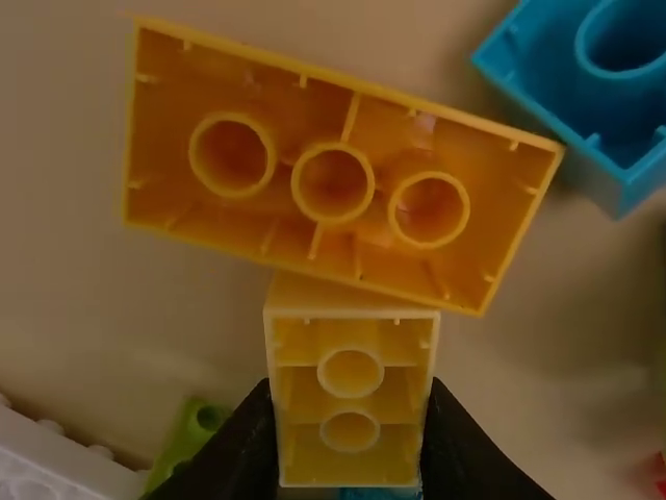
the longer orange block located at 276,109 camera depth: 6.7 cm
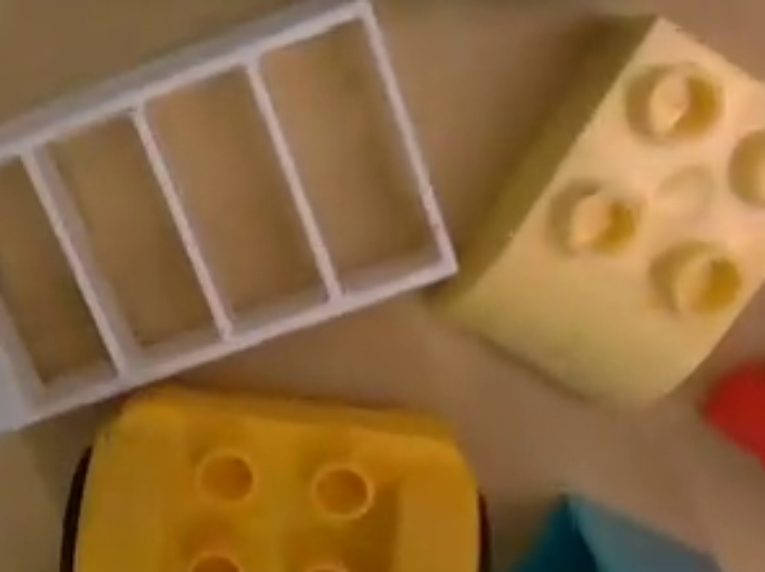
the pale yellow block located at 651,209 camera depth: 13.0 cm
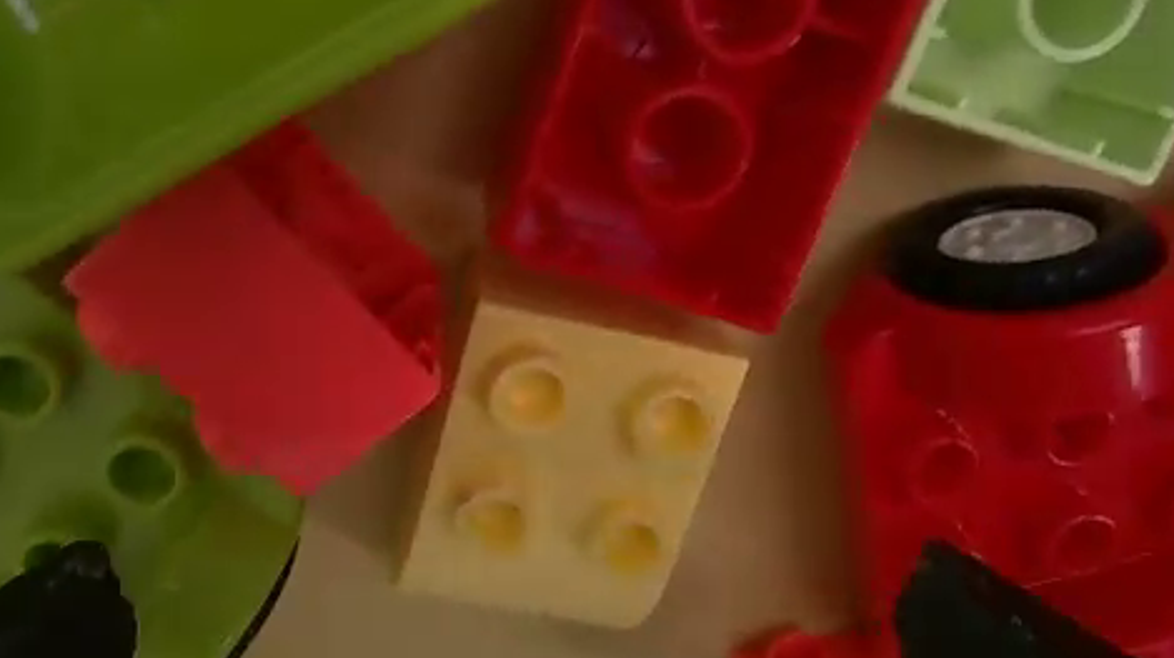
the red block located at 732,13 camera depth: 9.8 cm
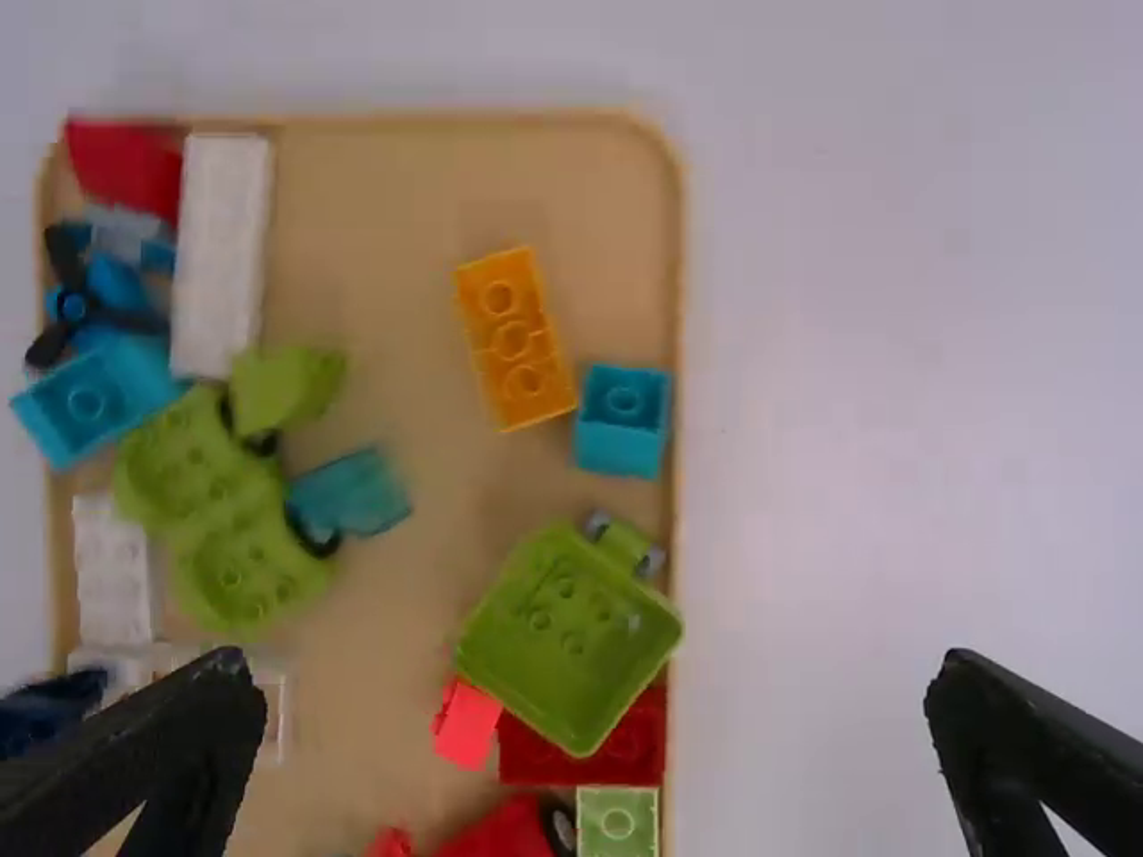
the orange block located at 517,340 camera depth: 26.7 cm
